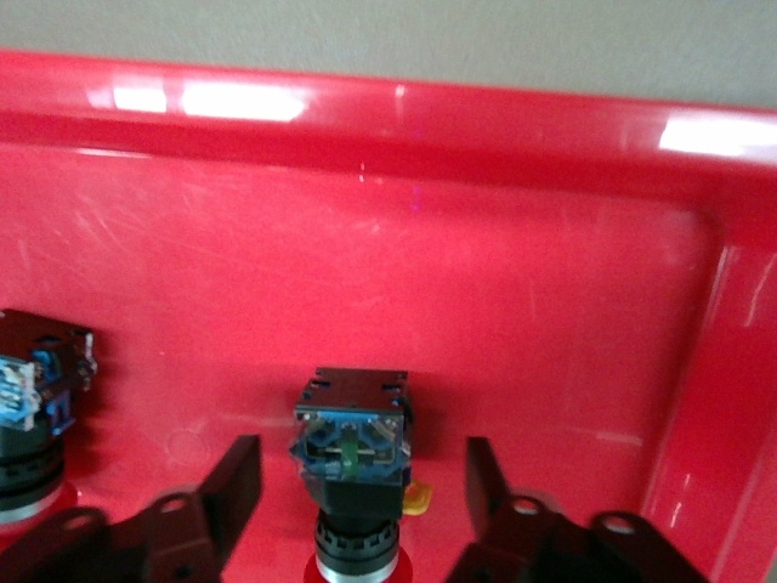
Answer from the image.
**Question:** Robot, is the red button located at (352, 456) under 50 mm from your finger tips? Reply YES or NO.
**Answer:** YES

